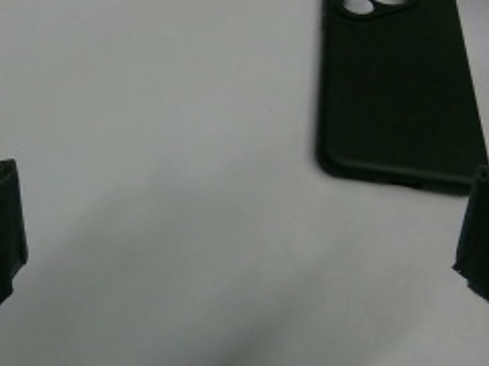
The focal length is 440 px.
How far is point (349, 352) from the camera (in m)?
0.166
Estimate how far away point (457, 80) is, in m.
0.229
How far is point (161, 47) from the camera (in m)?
0.255
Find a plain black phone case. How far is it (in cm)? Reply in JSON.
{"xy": [398, 127], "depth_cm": 21.2}
